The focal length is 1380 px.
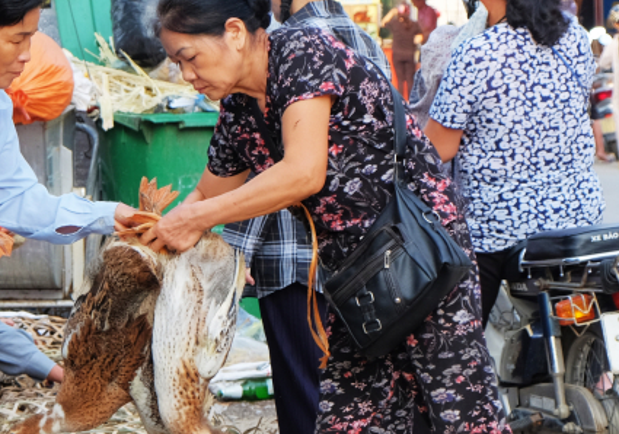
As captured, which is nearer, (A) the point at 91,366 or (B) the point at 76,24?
(A) the point at 91,366

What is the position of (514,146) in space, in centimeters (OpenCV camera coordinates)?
(67, -23, 465)

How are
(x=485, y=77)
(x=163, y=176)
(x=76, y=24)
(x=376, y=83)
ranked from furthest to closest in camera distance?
(x=76, y=24)
(x=163, y=176)
(x=485, y=77)
(x=376, y=83)

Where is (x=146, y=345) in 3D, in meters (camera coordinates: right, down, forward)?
(-0.45, 0.36, 3.81)

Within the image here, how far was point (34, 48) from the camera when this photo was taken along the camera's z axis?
223 inches

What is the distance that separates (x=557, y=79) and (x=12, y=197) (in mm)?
1901

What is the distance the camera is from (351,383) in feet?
11.9

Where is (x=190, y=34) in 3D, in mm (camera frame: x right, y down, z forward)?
(-287, -439, 3321)

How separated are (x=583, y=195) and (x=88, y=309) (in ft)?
5.92

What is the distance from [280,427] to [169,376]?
1083mm

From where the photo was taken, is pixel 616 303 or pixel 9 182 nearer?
pixel 9 182

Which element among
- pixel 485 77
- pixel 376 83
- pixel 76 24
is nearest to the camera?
pixel 376 83

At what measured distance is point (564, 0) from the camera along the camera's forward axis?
5155mm

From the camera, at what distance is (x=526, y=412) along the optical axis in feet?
15.8

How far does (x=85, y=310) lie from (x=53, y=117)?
81.1 inches

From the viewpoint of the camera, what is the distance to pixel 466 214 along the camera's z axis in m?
4.86

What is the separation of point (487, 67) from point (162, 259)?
58.0 inches

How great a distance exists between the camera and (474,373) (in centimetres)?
353

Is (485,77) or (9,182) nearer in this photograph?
(9,182)

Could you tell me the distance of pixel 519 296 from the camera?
488cm

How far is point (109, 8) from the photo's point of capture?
722cm

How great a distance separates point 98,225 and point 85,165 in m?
2.71

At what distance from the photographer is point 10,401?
15.6 ft
